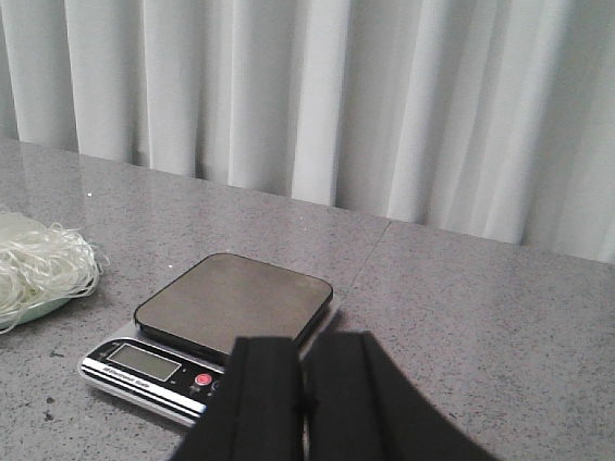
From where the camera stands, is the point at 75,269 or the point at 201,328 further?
the point at 75,269

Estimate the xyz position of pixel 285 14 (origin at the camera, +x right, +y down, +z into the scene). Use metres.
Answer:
(-0.031, -0.301, 0.750)

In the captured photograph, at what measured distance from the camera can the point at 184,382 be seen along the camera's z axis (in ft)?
1.29

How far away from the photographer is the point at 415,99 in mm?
697

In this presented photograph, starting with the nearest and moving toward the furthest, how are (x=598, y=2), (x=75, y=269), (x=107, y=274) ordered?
(x=75, y=269), (x=107, y=274), (x=598, y=2)

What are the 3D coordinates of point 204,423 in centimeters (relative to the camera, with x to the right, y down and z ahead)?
(-1.5, 2.9, 7.9)

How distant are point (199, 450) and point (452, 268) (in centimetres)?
60.0

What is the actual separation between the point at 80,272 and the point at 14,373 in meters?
0.10

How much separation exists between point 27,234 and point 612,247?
669 millimetres

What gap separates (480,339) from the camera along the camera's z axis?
513 mm

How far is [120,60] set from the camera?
0.85 m

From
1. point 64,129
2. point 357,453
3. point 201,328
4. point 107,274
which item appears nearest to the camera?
point 357,453

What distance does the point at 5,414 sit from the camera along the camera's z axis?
14.87 inches

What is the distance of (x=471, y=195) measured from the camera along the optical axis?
74.3 centimetres

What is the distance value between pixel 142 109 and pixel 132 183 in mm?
152

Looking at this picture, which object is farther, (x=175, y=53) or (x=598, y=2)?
(x=175, y=53)

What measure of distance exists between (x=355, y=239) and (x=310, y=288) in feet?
0.69

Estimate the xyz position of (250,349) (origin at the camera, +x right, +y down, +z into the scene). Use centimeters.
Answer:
(-1.1, 2.3, 10.2)

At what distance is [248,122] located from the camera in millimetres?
795

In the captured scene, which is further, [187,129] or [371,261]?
[187,129]

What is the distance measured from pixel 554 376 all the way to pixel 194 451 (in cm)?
47.1

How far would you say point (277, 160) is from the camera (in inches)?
32.97

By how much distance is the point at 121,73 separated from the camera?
0.85m
